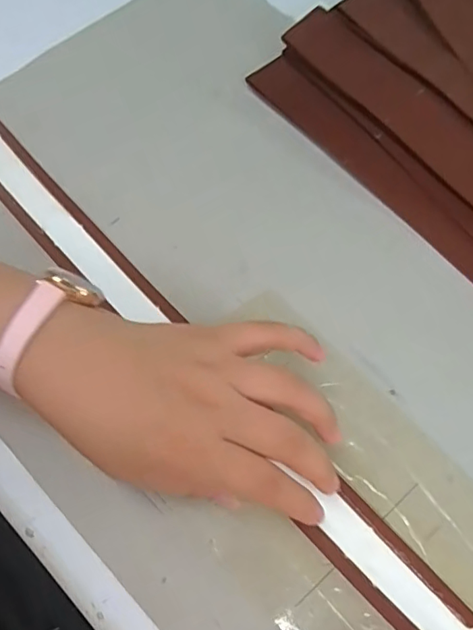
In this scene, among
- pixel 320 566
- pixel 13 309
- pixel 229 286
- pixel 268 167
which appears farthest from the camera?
pixel 268 167

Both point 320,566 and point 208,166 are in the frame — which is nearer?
point 320,566

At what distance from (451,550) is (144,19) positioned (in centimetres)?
42.9

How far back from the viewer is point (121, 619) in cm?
24.9

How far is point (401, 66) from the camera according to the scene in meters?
0.393

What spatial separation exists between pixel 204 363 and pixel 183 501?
0.285 feet

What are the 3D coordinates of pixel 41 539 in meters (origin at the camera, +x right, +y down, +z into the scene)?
(-0.105, 0.120, 0.267)

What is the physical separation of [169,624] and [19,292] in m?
0.179

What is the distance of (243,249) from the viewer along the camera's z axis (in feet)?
1.172

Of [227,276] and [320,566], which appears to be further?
[227,276]

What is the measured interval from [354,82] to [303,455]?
267mm

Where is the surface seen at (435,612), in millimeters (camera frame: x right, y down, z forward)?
(102, 152, 252)

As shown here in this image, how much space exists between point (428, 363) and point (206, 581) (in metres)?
0.178

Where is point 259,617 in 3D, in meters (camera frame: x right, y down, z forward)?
(0.012, 0.156, 0.252)

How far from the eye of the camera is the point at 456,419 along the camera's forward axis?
11.93 inches

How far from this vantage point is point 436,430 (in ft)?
0.985

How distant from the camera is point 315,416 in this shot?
0.253m

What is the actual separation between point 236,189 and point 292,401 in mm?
179

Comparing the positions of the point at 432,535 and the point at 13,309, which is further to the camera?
the point at 432,535

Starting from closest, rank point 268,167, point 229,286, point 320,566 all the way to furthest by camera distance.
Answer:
point 320,566 → point 229,286 → point 268,167

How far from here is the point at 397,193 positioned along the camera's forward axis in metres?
0.372

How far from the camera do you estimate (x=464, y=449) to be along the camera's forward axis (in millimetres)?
296

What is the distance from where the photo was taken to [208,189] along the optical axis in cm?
37.4
